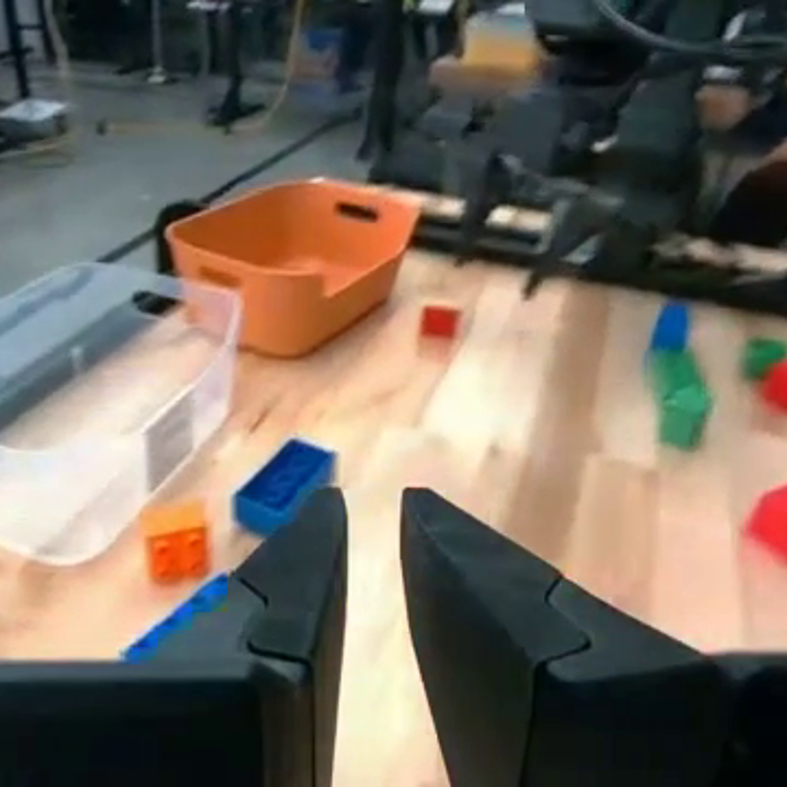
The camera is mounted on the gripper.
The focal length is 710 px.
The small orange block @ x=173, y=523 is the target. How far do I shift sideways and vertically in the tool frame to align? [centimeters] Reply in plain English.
Move 7.6 centimetres to the left and 12.4 centimetres down.
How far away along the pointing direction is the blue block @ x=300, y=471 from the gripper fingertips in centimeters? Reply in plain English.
27.8 centimetres from the fingertips.
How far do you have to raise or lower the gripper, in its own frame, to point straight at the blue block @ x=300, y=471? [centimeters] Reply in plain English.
The TCP, moving up or down in the gripper's own frame to center on the blue block @ x=300, y=471, needs to go 12.3 centimetres down.
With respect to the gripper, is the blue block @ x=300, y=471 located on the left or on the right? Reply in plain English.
Left, that's it.
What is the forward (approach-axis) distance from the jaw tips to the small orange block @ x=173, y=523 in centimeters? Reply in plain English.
21.8 centimetres.
